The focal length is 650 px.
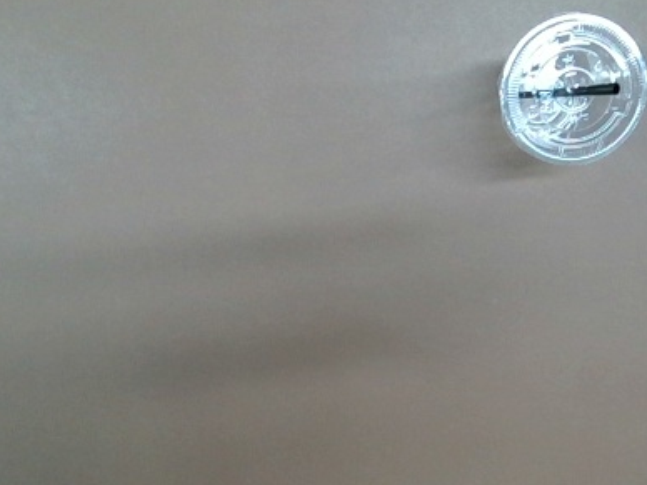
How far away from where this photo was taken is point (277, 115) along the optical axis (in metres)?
0.599

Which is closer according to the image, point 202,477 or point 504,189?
point 504,189

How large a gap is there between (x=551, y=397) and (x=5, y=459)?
57.7 centimetres

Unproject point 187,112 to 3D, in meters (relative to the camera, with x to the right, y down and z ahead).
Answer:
(-0.121, -0.117, 0.612)

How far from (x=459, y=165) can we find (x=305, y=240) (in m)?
0.158

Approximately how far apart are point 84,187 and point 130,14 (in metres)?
0.164

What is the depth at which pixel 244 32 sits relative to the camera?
0.590m

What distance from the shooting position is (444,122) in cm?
57.5

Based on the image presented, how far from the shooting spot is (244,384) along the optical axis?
653 mm

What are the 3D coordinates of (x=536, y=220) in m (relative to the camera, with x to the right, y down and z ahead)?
(0.195, -0.020, 0.576)

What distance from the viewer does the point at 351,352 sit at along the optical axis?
629mm

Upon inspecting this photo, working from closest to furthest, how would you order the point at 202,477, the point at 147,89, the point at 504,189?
the point at 504,189, the point at 147,89, the point at 202,477

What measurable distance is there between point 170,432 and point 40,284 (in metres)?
0.196

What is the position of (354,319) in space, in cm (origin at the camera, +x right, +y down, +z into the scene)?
(3.1, 7.5, 62.2)

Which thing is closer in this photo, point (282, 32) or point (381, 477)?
point (282, 32)

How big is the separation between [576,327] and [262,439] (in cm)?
33.4

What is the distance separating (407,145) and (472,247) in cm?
11.1

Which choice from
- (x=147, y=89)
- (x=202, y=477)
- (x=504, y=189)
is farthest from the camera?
(x=202, y=477)

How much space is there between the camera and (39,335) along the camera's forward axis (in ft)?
2.230

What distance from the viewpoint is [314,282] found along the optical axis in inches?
24.47

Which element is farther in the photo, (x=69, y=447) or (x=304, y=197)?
(x=69, y=447)

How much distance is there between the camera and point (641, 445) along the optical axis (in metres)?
0.598

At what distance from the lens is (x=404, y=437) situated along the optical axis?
0.636m
